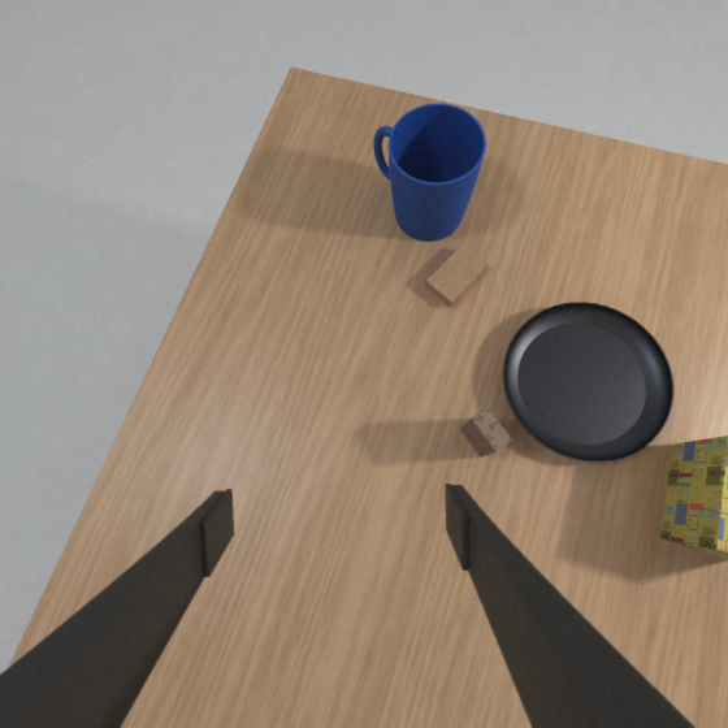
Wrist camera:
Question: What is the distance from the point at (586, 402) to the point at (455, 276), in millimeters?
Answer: 197 mm

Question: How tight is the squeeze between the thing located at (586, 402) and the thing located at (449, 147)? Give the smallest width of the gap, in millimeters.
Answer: 138 mm

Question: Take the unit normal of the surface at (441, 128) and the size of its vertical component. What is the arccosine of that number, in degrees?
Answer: 89°

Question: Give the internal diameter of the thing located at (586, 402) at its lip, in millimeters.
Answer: 169 mm

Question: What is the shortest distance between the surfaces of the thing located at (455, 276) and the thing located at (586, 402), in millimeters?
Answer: 74 mm

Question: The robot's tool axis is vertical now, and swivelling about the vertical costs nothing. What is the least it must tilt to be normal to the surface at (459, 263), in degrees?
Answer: 0°

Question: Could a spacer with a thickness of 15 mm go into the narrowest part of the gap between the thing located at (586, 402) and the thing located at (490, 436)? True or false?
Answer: true

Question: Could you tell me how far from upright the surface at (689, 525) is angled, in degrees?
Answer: 0°

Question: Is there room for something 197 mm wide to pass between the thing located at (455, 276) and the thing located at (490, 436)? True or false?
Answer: false

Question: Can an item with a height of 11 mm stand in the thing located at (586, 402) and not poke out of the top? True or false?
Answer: true

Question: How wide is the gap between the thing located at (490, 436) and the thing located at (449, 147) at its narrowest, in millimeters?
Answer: 213 mm

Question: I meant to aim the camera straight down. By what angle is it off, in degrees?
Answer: 16°

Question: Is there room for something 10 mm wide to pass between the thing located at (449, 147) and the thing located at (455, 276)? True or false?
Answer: true

